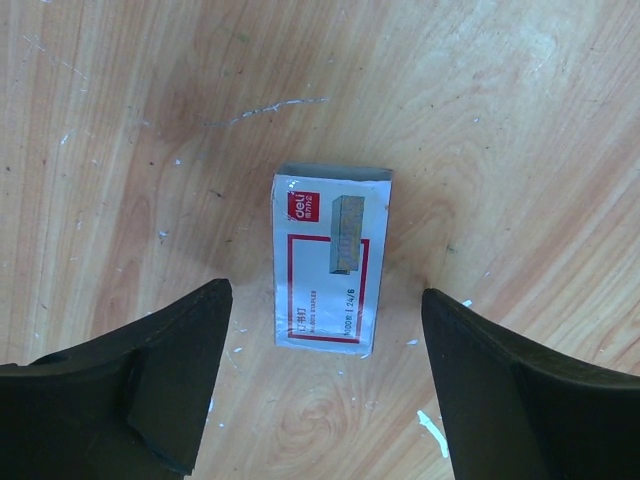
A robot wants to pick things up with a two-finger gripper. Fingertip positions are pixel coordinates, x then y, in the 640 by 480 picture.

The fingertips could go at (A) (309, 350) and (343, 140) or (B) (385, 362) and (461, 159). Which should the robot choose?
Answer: A

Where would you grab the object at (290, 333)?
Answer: [[248, 252], [410, 265]]

